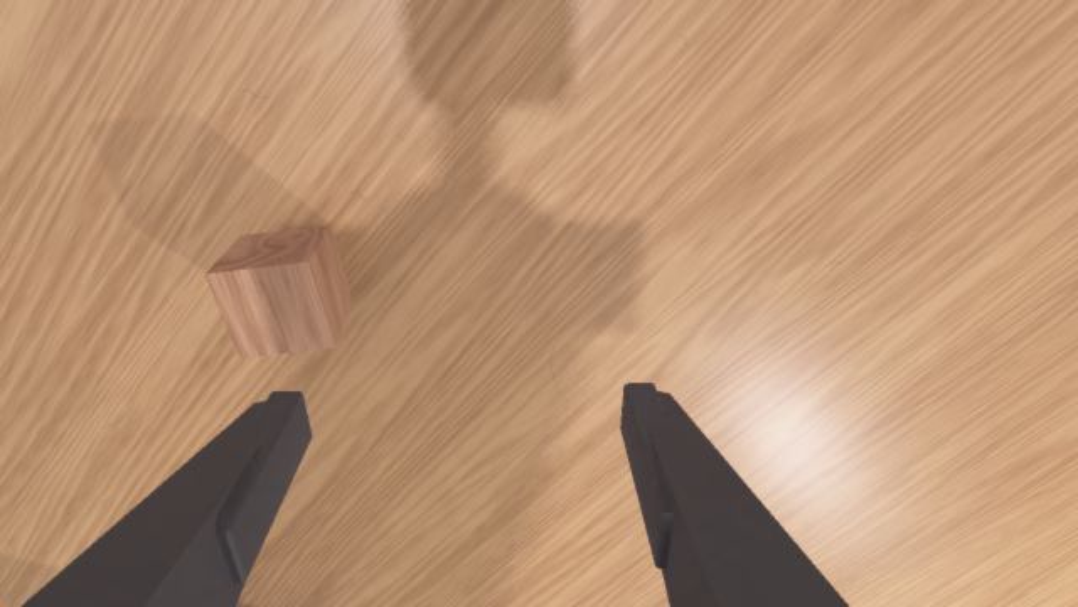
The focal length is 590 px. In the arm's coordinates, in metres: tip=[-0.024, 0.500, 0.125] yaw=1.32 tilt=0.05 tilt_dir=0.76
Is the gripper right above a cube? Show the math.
Cube: pixel (282, 292)
Spot straight below the gripper: (475, 185)
Gap right in the picture ≈ -0.070 m
Gap up in the picture ≈ -0.026 m
Picture right, in the arm's axes = (cos(yaw), sin(yaw)) = (cos(1.32), sin(1.32)) = (0.248, 0.969)
Picture up, in the arm's axes = (-sin(yaw), cos(yaw)) = (-0.969, 0.248)
Move = gap right * picture right + gap up * picture up = -0.070 * (0.248, 0.969) + (-0.026) * (-0.969, 0.248) = (0.008, -0.074) m
New position = tip + move = (-0.024, 0.500) + (0.008, -0.074) = (-0.016, 0.426) m
Distance to move = sqrt(0.008^2 + (-0.074)^2) = 0.074 m
Lined up (within 0.02 m)? 0.074 >= 0.02, so no
